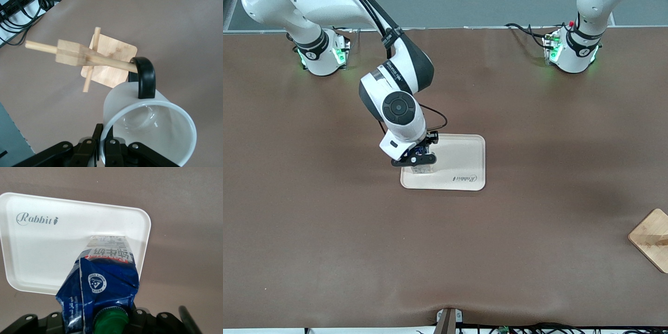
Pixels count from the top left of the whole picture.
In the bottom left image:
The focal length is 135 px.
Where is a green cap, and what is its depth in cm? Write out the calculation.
Location: (109, 322)
Opposite edges: (96, 321), (128, 321)
Size in pixels = 128 - 96 = 32 px
True size ≈ 2.4 cm
Depth = focal length × true size / size in pixels = 135 × 2.4 / 32 = 10.1 cm
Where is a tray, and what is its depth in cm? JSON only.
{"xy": [42, 254], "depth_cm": 29.9}
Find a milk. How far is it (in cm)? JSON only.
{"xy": [102, 278], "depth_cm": 11.3}
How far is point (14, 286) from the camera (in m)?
0.32
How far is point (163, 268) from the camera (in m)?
0.31
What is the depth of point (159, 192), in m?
0.26
